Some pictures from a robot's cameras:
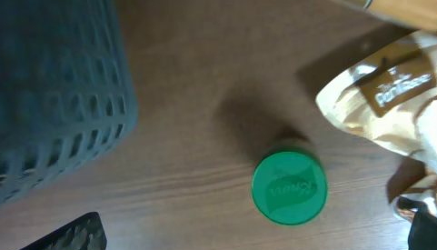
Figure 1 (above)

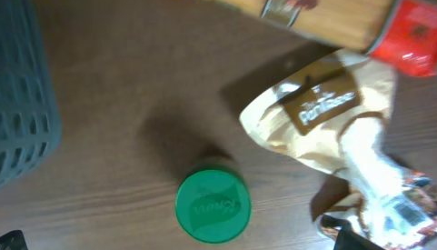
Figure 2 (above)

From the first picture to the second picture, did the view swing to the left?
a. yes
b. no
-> b. no
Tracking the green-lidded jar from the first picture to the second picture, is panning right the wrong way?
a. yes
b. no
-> a. yes
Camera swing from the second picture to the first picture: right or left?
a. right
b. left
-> b. left
